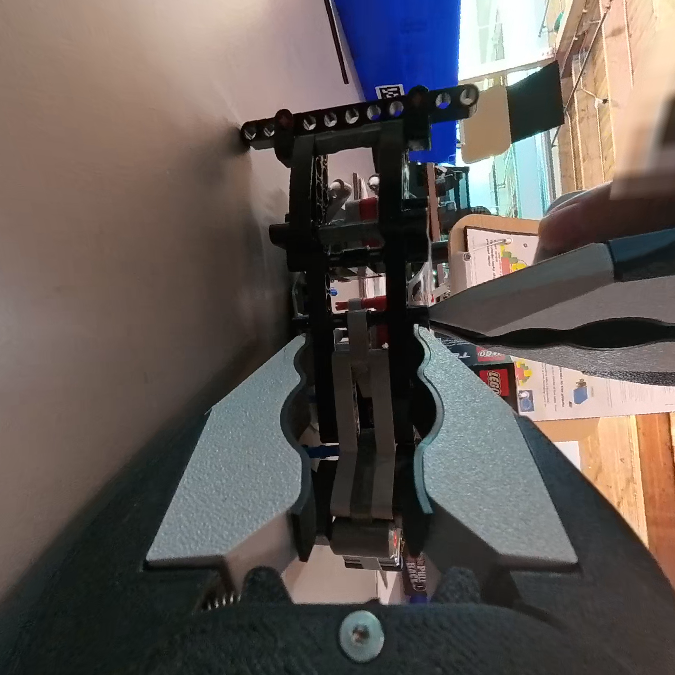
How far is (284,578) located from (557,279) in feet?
0.49

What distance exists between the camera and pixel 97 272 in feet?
0.28

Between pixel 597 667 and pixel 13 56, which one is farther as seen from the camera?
pixel 13 56

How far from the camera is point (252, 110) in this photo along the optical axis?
0.17 metres

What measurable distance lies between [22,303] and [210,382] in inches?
2.14

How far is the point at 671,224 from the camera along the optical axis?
0.391 feet

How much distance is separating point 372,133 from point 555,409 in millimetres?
538

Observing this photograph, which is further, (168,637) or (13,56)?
(13,56)

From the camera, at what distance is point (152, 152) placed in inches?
4.28

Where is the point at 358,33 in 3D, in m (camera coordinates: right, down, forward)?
(0.021, -0.273, 0.374)

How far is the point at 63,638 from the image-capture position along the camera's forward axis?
0.169 feet

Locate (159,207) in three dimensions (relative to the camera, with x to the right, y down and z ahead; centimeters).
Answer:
(-4.7, -3.4, 10.8)

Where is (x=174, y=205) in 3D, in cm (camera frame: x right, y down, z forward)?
(-4.5, -3.6, 11.4)

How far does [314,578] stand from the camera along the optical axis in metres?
0.18

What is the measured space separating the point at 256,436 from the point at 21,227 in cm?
5.7

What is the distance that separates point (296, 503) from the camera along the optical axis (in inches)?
2.74

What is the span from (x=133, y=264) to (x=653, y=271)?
0.14m

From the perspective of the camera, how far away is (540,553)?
0.191ft

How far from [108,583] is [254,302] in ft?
0.35

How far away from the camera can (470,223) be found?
1.860ft
